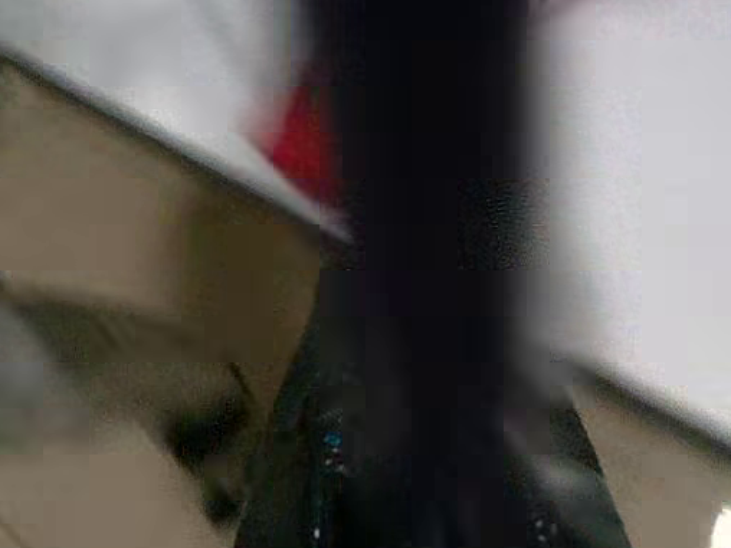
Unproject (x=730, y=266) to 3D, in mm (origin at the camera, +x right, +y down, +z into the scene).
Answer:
(102, -2, 161)

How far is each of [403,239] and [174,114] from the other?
0.549 feet

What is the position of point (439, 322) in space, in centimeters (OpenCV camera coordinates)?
(1.0, 0.7, 8.2)

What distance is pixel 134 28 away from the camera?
245mm

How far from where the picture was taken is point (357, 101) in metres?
0.074

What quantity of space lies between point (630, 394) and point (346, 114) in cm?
11.4

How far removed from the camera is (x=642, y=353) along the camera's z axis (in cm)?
15.2

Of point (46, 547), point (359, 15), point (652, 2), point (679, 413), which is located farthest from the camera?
point (46, 547)

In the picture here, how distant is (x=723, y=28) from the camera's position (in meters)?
0.207

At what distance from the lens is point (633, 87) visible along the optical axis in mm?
197

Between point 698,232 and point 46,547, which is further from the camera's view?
point 46,547

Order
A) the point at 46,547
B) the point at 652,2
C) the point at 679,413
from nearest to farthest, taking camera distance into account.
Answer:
the point at 679,413, the point at 652,2, the point at 46,547

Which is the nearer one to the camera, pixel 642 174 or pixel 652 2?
pixel 642 174

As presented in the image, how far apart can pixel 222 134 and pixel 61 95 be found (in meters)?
0.082

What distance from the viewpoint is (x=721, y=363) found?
0.489ft

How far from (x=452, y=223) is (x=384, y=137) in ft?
0.050

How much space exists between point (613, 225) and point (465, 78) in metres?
0.115

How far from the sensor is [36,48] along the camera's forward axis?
246mm

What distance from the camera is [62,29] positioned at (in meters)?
0.250

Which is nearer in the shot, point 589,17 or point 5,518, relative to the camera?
point 589,17

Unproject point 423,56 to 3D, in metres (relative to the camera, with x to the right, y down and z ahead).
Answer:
(0.007, -0.027, 0.072)

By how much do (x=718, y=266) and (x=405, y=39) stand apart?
0.134 metres

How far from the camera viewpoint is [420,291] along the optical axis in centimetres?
8.2
